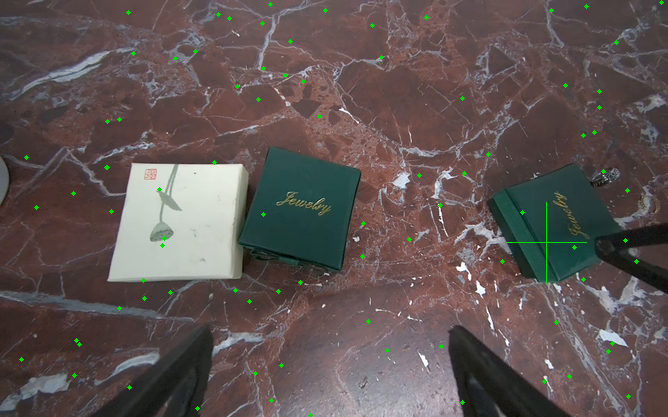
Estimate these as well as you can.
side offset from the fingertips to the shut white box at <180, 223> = Left by 0.118 m.
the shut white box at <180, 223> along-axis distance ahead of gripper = 0.095 m.
